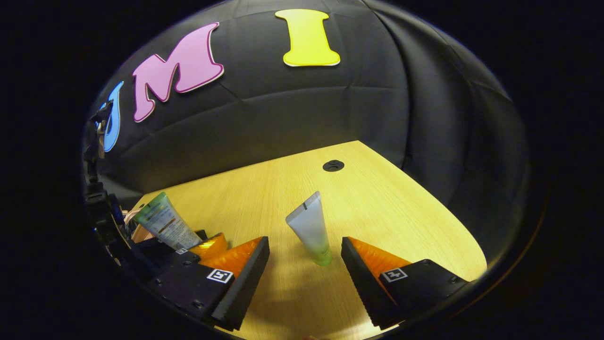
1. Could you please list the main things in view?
Tubes, a table, wall letters, gripper jaws
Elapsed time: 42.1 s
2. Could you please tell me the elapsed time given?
42.1 s
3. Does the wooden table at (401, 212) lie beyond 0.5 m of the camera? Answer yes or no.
no
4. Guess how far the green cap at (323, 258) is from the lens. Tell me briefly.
The camera is separated from the green cap at (323, 258) by 0.147 m.
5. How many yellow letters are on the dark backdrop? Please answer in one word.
One
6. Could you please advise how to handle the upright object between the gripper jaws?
Please close the jaws gently around its sides so that it isn't squeezed or tipped over.
